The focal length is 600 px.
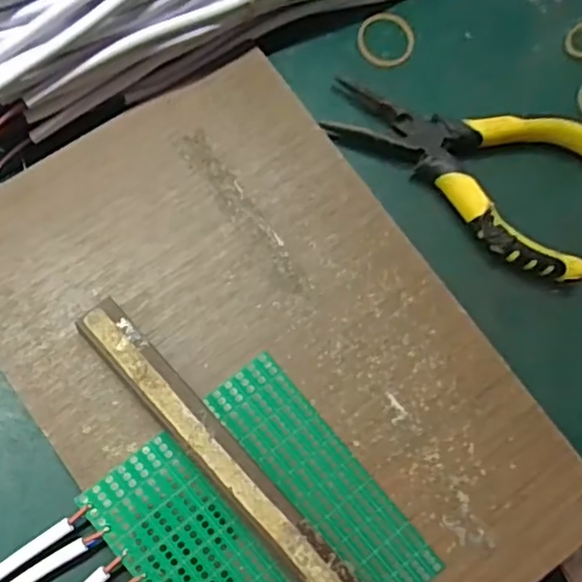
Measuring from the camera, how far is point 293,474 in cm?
26.7

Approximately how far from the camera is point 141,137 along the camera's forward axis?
30.9 cm

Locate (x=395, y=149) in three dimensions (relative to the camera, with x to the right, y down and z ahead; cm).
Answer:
(5.1, -6.9, 33.7)

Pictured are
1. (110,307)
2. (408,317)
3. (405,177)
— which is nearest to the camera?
(110,307)

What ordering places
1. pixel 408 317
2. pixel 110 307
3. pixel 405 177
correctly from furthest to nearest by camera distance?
pixel 405 177
pixel 408 317
pixel 110 307

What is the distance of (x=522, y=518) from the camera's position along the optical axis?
0.927 feet

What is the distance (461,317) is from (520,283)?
41mm

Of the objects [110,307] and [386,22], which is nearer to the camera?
[110,307]

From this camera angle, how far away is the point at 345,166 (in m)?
0.326

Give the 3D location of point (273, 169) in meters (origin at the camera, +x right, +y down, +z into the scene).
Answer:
(-0.011, -0.058, 0.319)

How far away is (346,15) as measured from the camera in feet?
1.186

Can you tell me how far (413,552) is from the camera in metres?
0.266

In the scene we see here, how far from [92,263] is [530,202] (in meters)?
0.228

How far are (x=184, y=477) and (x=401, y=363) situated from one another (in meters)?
0.118

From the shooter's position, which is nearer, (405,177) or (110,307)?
(110,307)

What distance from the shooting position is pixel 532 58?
1.244ft

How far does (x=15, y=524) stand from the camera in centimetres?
23.7

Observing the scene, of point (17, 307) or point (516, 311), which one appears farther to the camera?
point (516, 311)

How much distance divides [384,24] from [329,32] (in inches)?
1.25

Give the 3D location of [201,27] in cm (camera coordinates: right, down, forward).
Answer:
(-4.6, -12.4, 31.5)

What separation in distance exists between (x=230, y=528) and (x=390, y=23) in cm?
28.4

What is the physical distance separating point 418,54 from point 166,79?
13.9 cm

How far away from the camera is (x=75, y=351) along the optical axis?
0.268 metres
